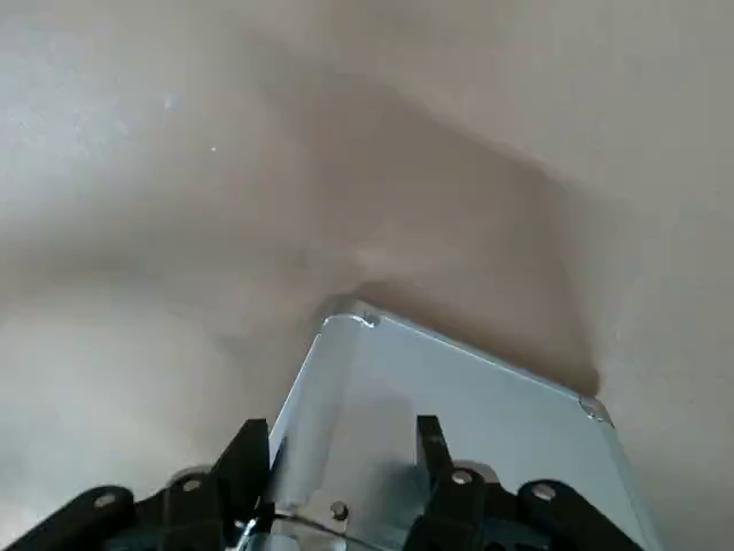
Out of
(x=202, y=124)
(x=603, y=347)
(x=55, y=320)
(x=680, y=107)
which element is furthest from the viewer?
(x=55, y=320)

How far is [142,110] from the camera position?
193 millimetres

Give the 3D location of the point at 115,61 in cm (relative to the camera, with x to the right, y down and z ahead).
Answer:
(-10.6, -9.0, 18.4)

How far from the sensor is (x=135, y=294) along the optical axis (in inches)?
9.81

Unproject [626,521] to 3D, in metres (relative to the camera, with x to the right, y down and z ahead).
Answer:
(0.100, 0.095, 0.171)

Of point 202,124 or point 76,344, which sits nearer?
point 202,124

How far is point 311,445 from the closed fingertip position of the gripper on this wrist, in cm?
1.7

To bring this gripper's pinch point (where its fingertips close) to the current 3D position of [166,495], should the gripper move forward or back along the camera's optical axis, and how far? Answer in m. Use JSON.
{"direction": "back", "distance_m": 0.055}

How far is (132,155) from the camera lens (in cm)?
20.5

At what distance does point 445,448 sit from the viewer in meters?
0.122

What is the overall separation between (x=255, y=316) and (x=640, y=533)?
0.199 metres

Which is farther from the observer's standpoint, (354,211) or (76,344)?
(76,344)

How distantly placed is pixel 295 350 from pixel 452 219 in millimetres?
118

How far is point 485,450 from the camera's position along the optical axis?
170 millimetres

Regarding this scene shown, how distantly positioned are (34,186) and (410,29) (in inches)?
7.77

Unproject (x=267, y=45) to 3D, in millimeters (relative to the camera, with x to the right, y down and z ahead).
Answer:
(-39, -91, 173)

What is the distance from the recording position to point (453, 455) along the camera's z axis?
16.2cm

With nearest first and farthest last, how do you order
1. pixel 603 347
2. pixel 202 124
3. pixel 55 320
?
pixel 202 124, pixel 603 347, pixel 55 320

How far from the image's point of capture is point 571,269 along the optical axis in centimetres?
20.5

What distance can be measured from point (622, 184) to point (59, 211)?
26.8cm

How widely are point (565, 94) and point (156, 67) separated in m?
0.165

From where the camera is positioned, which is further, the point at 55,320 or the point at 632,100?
the point at 55,320

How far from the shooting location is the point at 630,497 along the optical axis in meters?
0.183

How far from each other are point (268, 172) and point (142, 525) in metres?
0.145

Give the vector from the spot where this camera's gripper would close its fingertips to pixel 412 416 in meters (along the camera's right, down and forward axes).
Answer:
(0.025, -0.002, 0.013)

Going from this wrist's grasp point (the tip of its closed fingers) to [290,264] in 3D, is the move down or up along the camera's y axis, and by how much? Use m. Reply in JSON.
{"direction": "up", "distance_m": 0.061}

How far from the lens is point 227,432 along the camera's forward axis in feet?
0.994
